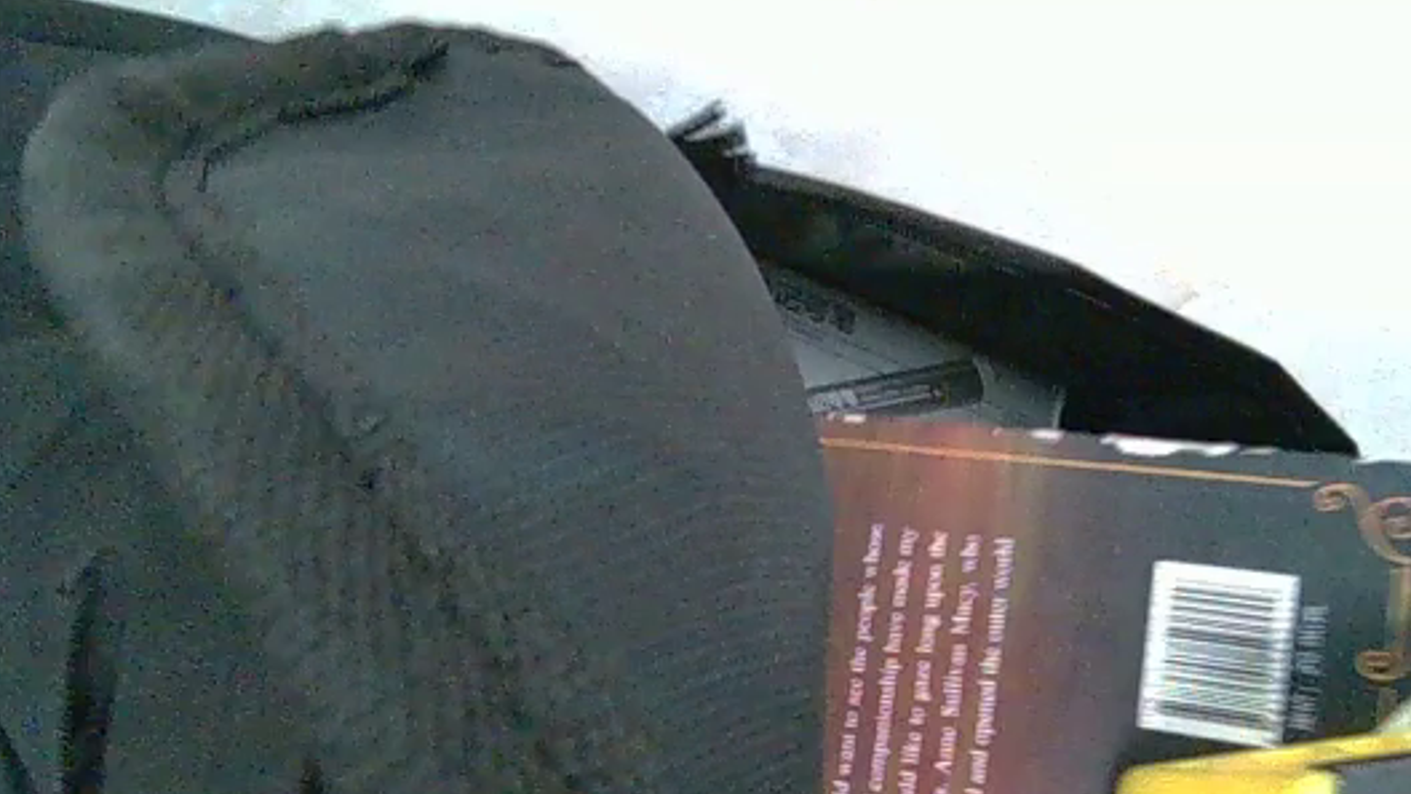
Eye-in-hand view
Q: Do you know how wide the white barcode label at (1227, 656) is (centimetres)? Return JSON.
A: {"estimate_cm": 2.6}
